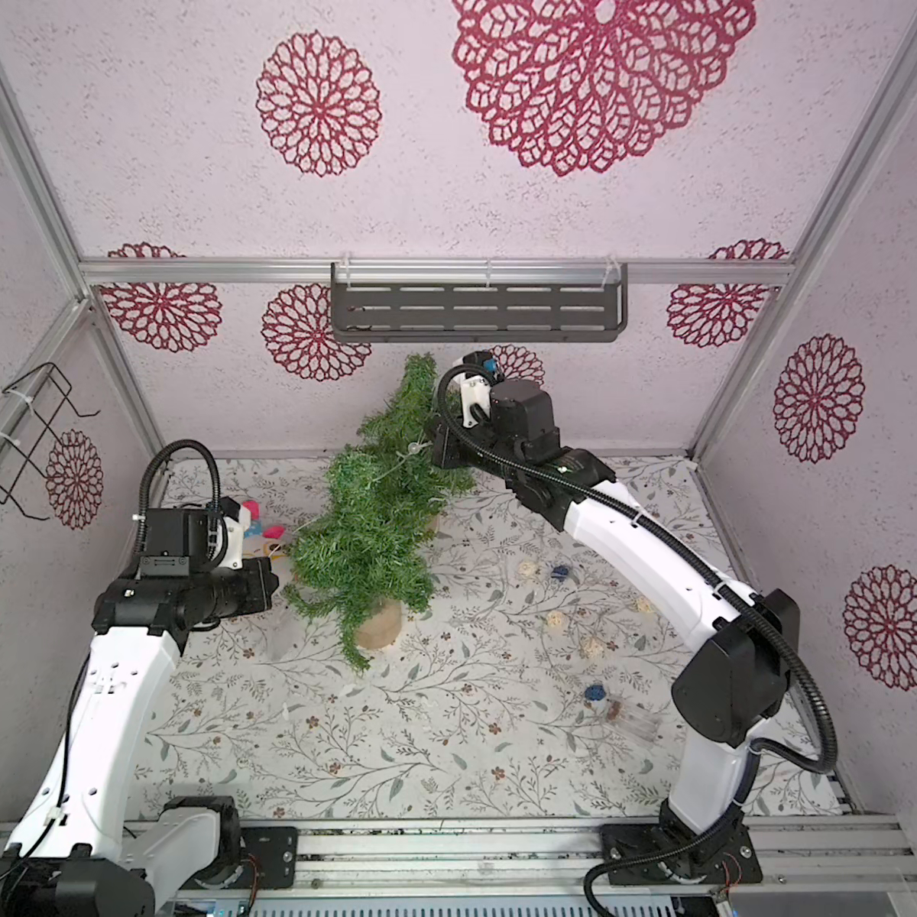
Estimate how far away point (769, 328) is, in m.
1.019
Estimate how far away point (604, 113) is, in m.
0.792
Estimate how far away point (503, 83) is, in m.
0.762
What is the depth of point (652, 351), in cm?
110.1
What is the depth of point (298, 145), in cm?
81.9
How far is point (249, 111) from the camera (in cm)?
78.4
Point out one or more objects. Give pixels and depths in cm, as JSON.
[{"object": "aluminium base rail", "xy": [533, 860], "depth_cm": 76.7}]
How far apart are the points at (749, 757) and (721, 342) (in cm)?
81.1
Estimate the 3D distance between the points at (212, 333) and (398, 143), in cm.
46.5
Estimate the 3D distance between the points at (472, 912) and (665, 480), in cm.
87.7
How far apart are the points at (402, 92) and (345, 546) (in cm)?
62.0
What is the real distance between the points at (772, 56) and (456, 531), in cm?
82.6
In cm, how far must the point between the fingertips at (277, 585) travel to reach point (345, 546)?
11.8
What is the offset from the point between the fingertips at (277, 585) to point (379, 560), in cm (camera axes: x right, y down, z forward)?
14.3, -4.0, -5.6
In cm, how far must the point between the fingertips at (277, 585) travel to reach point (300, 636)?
21.0
